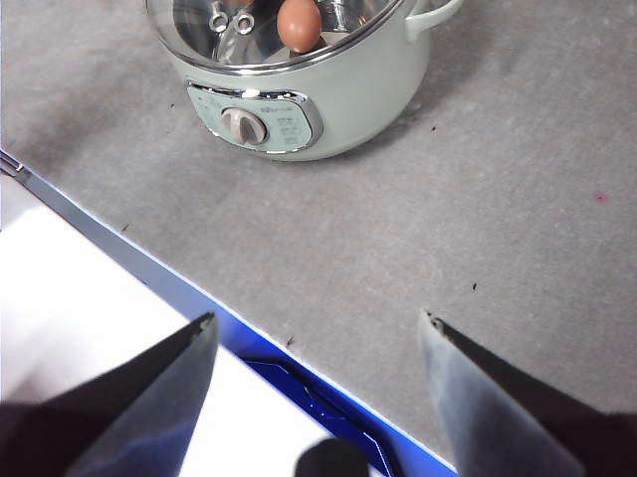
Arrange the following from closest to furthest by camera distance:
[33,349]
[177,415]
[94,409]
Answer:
[94,409]
[177,415]
[33,349]

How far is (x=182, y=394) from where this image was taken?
0.102 m

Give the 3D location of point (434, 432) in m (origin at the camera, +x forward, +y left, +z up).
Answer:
(0.332, -0.079, -0.144)

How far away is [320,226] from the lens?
42.0cm

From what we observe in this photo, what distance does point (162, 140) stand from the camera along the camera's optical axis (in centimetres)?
50.0

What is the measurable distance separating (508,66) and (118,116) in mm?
432

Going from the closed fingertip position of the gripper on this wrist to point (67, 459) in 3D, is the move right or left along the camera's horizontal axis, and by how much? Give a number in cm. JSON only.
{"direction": "left", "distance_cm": 3.6}

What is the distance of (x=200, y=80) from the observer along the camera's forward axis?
359 millimetres

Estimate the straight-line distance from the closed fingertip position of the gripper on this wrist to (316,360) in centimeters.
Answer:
24.8

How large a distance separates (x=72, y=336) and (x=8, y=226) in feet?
0.542

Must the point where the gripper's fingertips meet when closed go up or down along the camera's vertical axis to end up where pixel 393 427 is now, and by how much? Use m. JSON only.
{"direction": "down", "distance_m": 0.118}

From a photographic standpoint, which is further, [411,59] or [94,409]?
[411,59]

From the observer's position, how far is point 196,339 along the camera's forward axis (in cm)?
10.8

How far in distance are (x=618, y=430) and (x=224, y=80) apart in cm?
33.9

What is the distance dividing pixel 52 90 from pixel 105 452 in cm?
62.3

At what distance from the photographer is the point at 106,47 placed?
583 mm

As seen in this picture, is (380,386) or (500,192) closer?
(380,386)

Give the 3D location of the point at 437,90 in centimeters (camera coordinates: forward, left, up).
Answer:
(45.6, -11.2, 14.9)

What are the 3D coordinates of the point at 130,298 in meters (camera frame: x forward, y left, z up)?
(0.423, 0.184, -0.058)

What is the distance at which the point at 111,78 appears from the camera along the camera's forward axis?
1.825 ft

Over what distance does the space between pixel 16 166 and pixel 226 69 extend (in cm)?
34.4

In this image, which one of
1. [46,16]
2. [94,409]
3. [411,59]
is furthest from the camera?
[46,16]

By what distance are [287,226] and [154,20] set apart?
20.8cm

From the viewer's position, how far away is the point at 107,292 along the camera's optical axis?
430mm

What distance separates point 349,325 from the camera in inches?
14.83

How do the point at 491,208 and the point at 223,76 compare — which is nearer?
the point at 223,76

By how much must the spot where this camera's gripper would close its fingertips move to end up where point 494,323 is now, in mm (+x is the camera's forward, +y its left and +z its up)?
(221, -132, -42)
